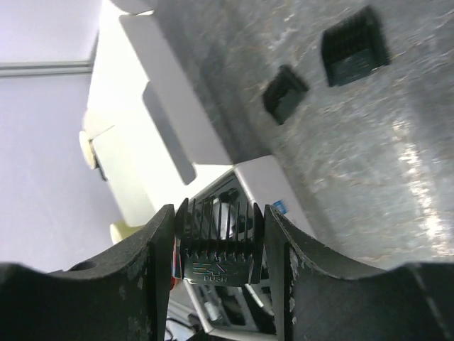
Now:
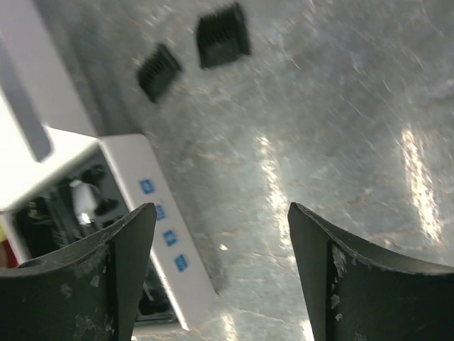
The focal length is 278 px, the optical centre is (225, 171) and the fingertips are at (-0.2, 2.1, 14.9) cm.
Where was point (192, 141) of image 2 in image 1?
[323, 161]
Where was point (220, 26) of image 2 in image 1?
[348, 36]
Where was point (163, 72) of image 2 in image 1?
[288, 93]
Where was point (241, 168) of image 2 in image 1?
[383, 189]
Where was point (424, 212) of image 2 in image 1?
out of view
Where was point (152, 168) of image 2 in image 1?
[283, 187]
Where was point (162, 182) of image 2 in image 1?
[293, 201]
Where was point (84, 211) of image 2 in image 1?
[223, 226]
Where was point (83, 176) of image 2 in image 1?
[221, 197]
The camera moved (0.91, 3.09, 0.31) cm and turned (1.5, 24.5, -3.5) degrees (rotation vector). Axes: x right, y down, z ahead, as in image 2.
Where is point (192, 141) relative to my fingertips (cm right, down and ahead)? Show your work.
In image 1: (323, 161)
Lens distortion: small
Corrected for the turn = (323, 161) rotated by (-1.5, -24.5, 3.5) degrees = (201, 171)
Disparity in y = 171 - 141 = 30 px
Pixels from centre = 171 - 171 = 0 px
Depth = (focal length × move down - pixels from centre × move ahead) / disparity = (278 × 3.09 - 0 × 0.31) / 30 = (859.02 - 0) / 30 = 859.02 / 30 = 28.6 cm
Right of the camera = (x - centre x) × depth / focal length = (192 - 225) × 28.6 / 278 = -3.4 cm
Down from the camera = (y - centre y) × depth / focal length = (141 - 171) × 28.6 / 278 = -3.1 cm
Offset = (right, down, depth) - fingertips = (-3.4, -3.1, 28.6) - (-0.2, 2.1, 14.9) = (-3.2, -5.2, 13.7) cm
If I closed now, would that point be between the fingertips? no
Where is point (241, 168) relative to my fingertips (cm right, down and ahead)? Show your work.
In image 1: (383, 189)
Lens distortion: small
Corrected for the turn = (383, 189) rotated by (-1.5, -24.5, 3.5) degrees = (249, 199)
Disparity in y = 199 - 168 = 31 px
Pixels from centre = 199 - 171 = 28 px
Depth = (focal length × move down - pixels from centre × move ahead) / disparity = (278 × 3.09 - 28 × 0.31) / 31 = (859.02 - 8.68) / 31 = 850.34 / 31 = 27.4 cm
Right of the camera = (x - centre x) × depth / focal length = (241 - 225) × 27.4 / 278 = 1.6 cm
Down from the camera = (y - centre y) × depth / focal length = (168 - 171) × 27.4 / 278 = -0.3 cm
Offset = (right, down, depth) - fingertips = (1.6, -0.3, 27.4) - (-0.2, 2.1, 14.9) = (1.8, -2.4, 12.5) cm
If I closed now, would that point be between the fingertips? no
